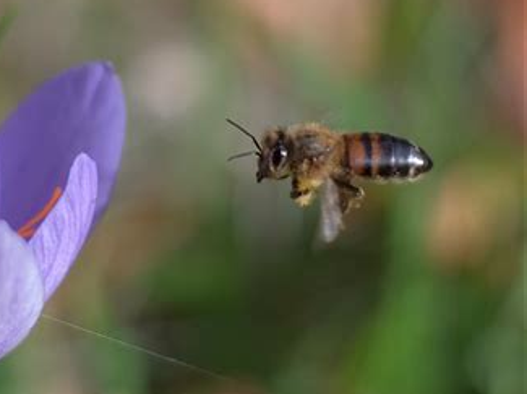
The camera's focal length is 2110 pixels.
Input: From where this photo was taken, how far away is the bee in flight at (333, 164) in centimetres?
Output: about 17 centimeters
